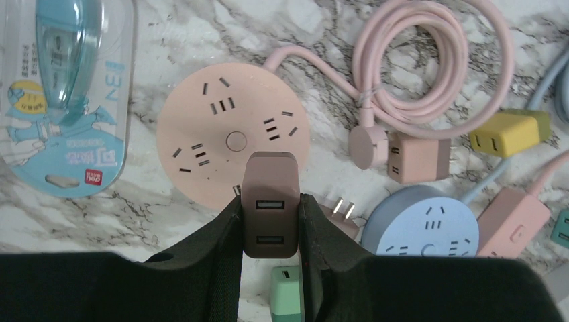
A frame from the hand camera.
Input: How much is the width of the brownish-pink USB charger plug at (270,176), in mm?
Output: 24 millimeters
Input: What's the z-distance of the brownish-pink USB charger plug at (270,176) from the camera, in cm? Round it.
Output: 13 centimeters
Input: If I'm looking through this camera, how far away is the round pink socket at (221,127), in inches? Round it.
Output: 8 inches
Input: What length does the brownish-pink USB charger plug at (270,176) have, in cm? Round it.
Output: 5 centimeters
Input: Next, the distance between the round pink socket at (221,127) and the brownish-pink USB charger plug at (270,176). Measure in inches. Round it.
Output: 4 inches
